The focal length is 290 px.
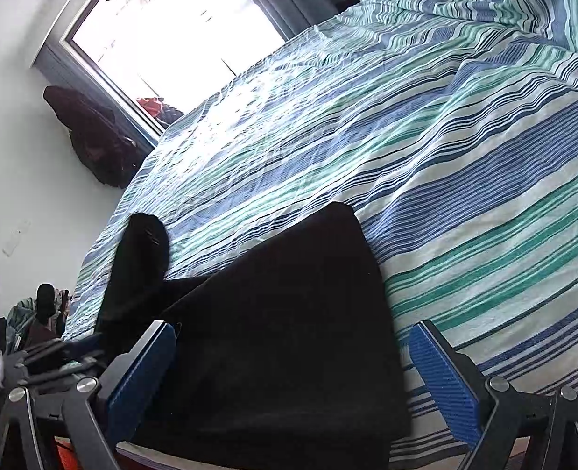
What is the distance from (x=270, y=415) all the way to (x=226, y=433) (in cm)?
3.9

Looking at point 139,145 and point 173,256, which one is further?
point 139,145

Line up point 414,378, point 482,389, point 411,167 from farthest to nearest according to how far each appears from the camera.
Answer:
point 411,167 > point 414,378 > point 482,389

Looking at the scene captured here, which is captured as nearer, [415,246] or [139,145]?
[415,246]

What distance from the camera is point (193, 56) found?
2.457m

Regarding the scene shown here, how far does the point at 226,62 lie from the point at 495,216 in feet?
9.724

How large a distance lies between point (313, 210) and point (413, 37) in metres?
0.499

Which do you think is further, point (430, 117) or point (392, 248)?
point (430, 117)

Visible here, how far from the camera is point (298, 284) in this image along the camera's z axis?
0.202 metres

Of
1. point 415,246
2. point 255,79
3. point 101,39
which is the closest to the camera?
point 415,246

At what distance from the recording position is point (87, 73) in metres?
2.111

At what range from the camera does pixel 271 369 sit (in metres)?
0.177

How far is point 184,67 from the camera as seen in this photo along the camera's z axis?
2585 millimetres

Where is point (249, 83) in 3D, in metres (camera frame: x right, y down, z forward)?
(-0.179, -0.685, 1.165)

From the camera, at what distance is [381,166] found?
0.850 feet

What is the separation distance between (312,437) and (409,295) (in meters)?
0.102

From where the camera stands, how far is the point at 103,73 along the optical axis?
231.5cm

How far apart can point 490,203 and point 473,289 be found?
6.3cm

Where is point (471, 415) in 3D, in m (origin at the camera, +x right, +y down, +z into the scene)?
(0.049, 0.048, 0.054)

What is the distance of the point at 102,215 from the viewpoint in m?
2.302

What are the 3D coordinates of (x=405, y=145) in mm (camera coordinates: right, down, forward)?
(115, -90, 259)

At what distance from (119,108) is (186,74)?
811 millimetres

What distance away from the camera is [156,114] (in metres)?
2.958
